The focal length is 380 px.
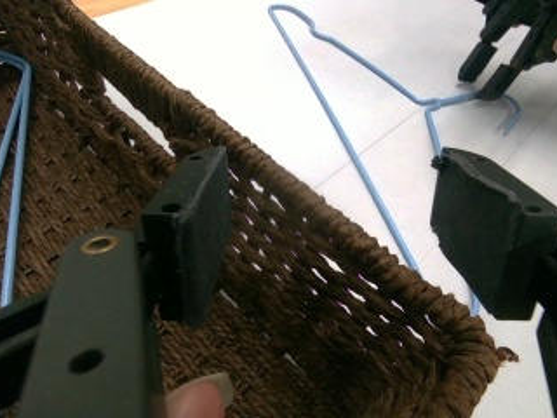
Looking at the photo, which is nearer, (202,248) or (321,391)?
(202,248)

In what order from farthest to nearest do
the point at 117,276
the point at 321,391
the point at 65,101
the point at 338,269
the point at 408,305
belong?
the point at 65,101 → the point at 321,391 → the point at 338,269 → the point at 408,305 → the point at 117,276

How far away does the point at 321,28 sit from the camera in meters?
0.423

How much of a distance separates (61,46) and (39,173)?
0.089 meters

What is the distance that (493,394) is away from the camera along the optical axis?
20.2 centimetres

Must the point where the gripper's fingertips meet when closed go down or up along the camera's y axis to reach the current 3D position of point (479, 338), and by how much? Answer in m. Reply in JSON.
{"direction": "down", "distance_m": 0.040}

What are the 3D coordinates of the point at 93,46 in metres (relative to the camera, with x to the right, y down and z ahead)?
(-0.091, -0.080, 0.193)

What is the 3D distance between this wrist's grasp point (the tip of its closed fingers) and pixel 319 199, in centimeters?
2.1

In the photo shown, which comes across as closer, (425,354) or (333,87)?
(425,354)

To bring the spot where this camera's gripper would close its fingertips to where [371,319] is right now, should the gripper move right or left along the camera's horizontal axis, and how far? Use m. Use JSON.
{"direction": "right", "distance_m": 0.020}

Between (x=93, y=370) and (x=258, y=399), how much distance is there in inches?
6.28

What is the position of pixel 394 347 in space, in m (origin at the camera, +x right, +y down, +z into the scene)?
(0.040, 0.048, 0.127)

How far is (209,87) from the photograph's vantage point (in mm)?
341

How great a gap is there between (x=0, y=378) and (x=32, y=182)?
0.761 feet

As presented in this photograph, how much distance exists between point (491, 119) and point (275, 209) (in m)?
0.309

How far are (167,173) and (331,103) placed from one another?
19.6 cm

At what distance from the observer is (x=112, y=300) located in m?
0.063

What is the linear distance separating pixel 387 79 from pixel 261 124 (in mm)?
149

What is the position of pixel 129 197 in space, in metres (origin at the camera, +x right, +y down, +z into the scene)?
(-0.098, -0.008, 0.259)

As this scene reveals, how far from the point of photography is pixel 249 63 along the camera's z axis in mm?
370

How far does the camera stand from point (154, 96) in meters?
0.171

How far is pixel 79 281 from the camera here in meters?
0.068

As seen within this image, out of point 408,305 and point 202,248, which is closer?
point 202,248

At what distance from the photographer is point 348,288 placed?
5.20 inches

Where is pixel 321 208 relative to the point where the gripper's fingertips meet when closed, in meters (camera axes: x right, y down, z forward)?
(0.001, 0.004, 0.018)

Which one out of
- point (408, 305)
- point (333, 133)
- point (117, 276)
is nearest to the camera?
point (117, 276)

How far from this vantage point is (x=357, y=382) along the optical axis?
163 mm
